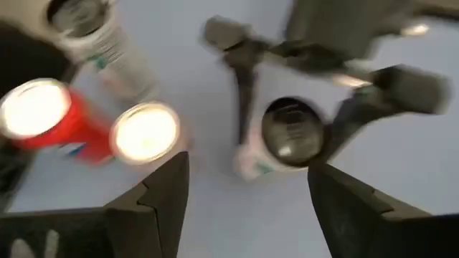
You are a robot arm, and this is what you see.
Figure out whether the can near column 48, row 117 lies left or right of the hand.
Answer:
left
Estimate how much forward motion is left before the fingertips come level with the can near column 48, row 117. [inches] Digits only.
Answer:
4.0
